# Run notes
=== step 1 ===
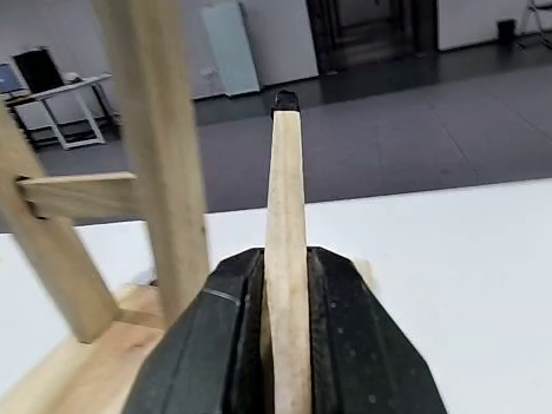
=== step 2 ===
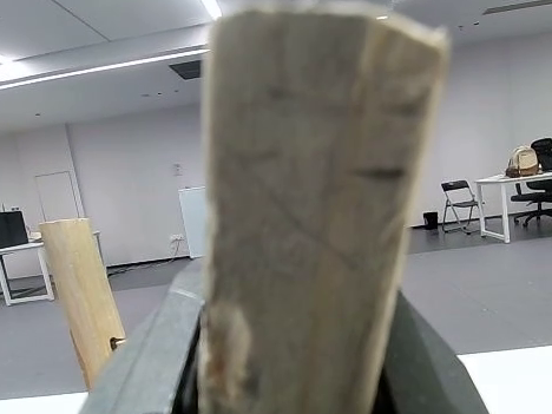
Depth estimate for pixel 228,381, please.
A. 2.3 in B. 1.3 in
A. 2.3 in
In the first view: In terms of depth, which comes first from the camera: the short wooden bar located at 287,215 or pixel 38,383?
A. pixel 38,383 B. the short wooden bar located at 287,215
B. the short wooden bar located at 287,215
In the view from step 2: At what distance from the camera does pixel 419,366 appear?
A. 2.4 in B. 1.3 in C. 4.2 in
A. 2.4 in
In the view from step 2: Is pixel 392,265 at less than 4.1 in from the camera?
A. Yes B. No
A. Yes
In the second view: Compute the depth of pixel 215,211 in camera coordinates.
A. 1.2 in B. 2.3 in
B. 2.3 in
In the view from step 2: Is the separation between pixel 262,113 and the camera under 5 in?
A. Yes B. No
A. Yes
